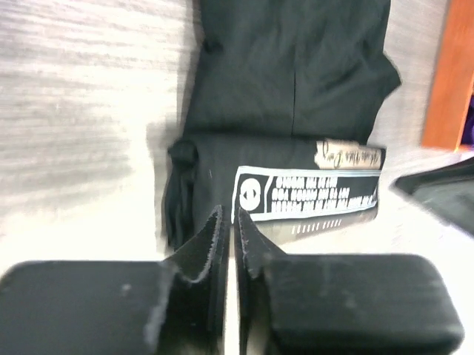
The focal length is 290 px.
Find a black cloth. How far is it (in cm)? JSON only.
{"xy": [298, 68], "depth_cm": 23.5}
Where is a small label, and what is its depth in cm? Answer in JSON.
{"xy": [335, 154], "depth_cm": 25.3}
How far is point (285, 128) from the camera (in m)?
0.240
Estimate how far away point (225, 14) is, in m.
0.184
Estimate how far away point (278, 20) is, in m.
0.217
